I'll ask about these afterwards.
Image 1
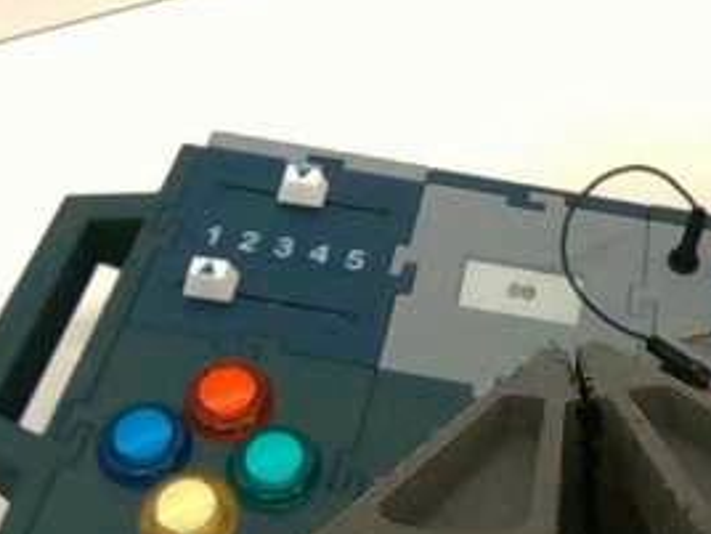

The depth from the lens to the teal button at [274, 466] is 41.1 cm.
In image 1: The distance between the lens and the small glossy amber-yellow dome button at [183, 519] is 39.9 cm.
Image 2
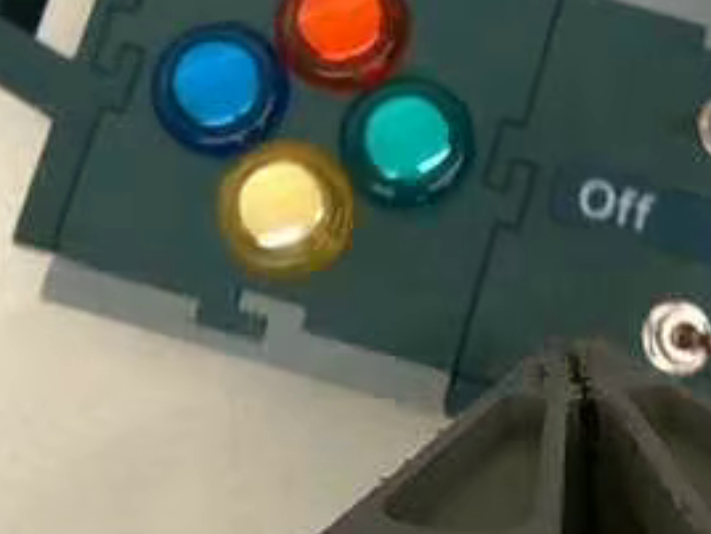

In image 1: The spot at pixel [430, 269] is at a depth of 47.7 cm.
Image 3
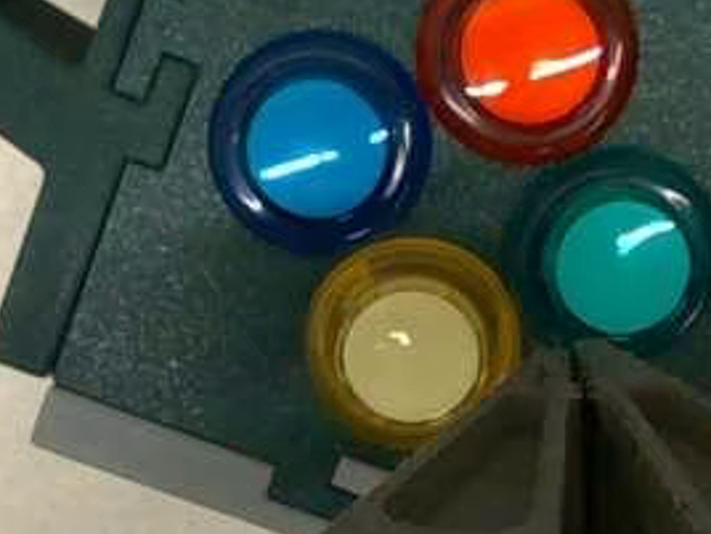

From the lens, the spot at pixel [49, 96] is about 17.5 cm away.
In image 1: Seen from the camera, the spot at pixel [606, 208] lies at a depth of 49.8 cm.
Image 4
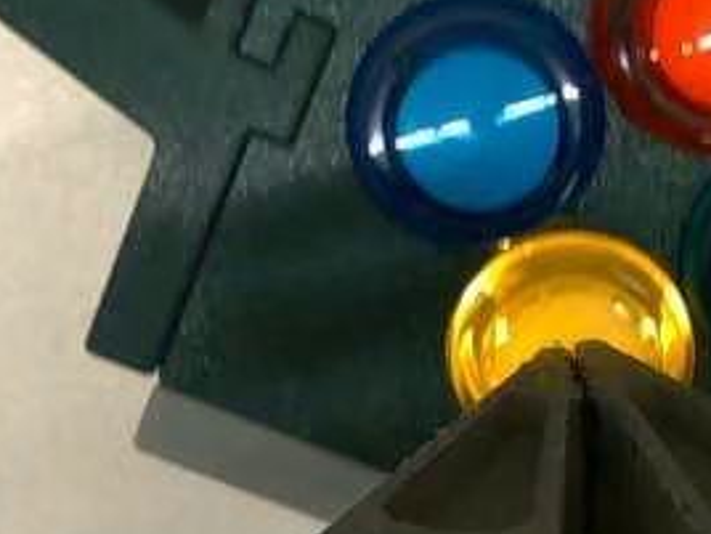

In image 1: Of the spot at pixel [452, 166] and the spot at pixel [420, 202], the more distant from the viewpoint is the spot at pixel [452, 166].
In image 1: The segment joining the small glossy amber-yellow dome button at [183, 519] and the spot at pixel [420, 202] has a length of 17.3 cm.
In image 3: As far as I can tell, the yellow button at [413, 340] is 17.0 cm from the camera.
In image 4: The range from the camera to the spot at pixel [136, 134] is 24.2 cm.
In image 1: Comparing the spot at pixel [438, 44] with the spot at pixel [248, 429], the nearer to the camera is the spot at pixel [248, 429].
